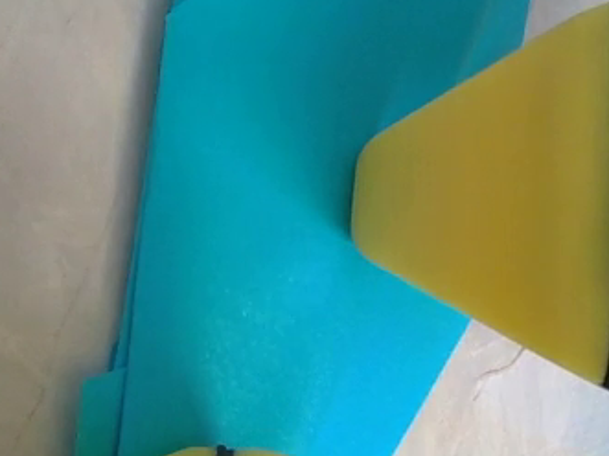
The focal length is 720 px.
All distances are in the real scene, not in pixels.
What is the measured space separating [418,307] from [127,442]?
63 mm

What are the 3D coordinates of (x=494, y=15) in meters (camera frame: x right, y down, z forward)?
(0.035, -0.040, 0.139)

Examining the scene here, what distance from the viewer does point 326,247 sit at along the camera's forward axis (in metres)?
0.111

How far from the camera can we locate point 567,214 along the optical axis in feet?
0.231

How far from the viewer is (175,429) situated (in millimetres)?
95

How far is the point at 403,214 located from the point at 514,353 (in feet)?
0.345

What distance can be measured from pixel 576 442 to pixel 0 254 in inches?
8.17

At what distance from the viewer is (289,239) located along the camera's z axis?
0.342ft

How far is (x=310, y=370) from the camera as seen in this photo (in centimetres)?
11.3

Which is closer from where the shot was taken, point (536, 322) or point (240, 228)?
point (536, 322)

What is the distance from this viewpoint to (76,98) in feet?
0.253

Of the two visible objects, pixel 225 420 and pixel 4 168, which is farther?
pixel 225 420

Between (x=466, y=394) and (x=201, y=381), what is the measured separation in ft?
0.287

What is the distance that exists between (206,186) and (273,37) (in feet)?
0.072

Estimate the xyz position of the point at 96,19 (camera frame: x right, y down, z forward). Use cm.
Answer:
(-2.3, -2.3, 7.7)

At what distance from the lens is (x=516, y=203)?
0.248 ft

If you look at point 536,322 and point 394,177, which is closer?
point 536,322

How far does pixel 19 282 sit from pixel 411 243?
4.6 centimetres

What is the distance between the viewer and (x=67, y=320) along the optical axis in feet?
0.267

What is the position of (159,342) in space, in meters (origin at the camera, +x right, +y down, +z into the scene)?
(-0.018, 0.015, 0.091)

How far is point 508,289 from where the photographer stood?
0.247ft
